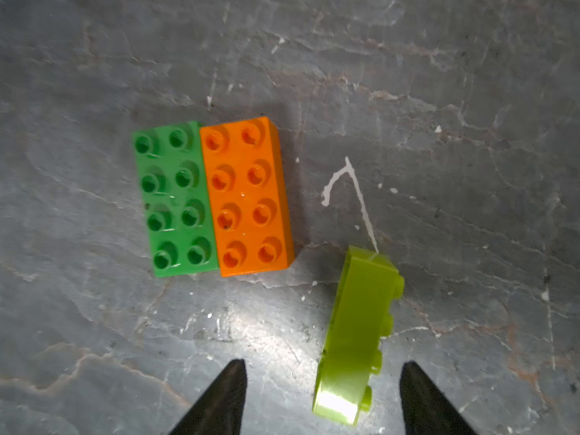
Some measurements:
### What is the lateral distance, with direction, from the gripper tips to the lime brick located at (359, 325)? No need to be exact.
0.01 m right, more or less.

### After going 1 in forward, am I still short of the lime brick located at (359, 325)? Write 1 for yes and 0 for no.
0

